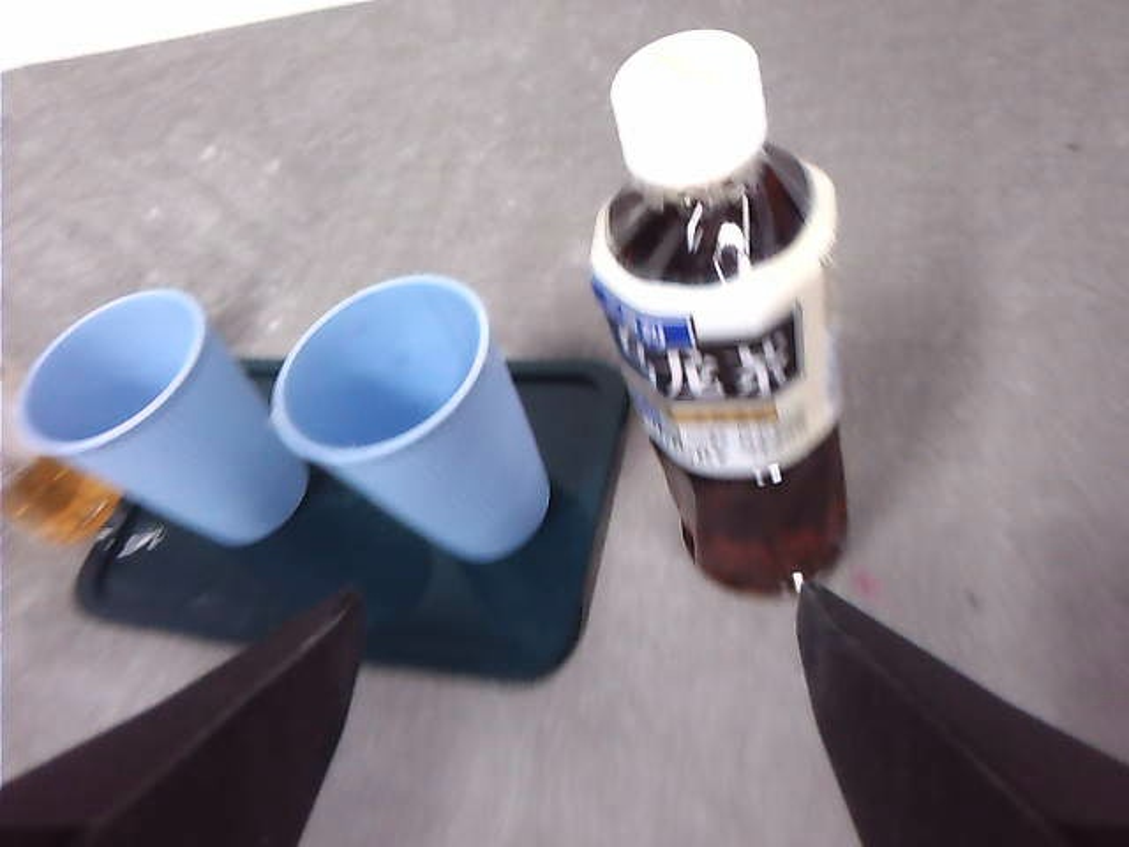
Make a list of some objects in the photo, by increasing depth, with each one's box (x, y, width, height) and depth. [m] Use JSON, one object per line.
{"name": "dark brown bottle", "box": [593, 32, 254, 559], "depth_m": 0.177}
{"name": "dark green tray", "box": [76, 362, 552, 317], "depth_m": 0.327}
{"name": "light blue cup", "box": [272, 275, 277, 286], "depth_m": 0.335}
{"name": "light blue cup", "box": [18, 289, 289, 256], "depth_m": 0.363}

